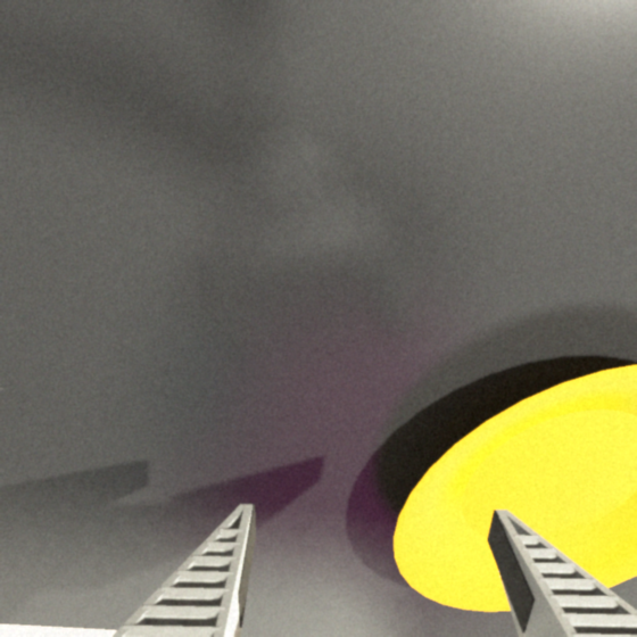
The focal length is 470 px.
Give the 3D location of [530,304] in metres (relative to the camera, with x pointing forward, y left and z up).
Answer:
(0.160, -0.071, 0.005)

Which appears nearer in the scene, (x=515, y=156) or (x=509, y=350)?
(x=515, y=156)

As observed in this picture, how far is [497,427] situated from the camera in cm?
16.6

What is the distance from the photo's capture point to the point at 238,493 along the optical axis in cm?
19.2

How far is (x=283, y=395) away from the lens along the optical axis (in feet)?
0.548

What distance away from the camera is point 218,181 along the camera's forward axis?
0.408ft

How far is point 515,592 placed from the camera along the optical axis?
119 mm

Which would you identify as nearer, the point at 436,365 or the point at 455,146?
the point at 455,146

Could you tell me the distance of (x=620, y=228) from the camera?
14.8cm

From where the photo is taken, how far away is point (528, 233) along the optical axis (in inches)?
5.71

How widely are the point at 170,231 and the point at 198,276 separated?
0.051 ft

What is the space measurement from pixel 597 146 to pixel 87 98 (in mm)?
134

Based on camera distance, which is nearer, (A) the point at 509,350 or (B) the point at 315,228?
(B) the point at 315,228

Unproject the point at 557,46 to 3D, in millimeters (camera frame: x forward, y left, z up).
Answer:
(117, -59, 67)

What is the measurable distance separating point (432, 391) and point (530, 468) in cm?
6.6

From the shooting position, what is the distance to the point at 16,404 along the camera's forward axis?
15.4cm

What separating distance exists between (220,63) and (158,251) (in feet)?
0.168
